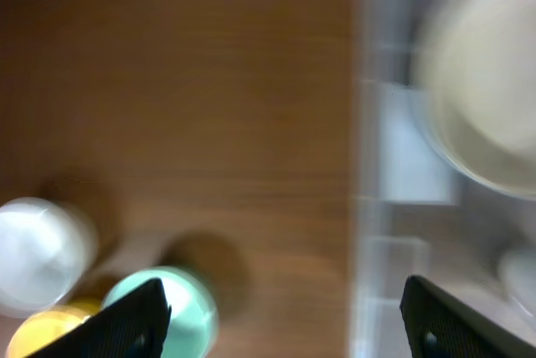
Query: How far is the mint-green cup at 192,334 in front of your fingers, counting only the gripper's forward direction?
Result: 19.4 cm
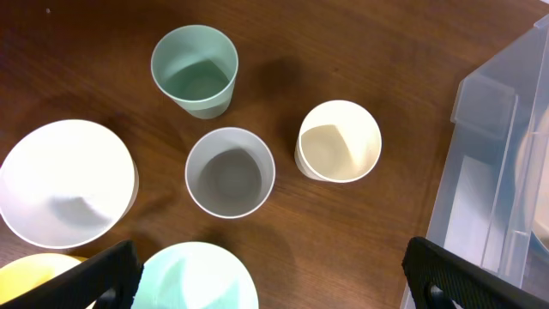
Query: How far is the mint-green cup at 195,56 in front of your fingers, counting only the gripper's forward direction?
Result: 24.2 cm
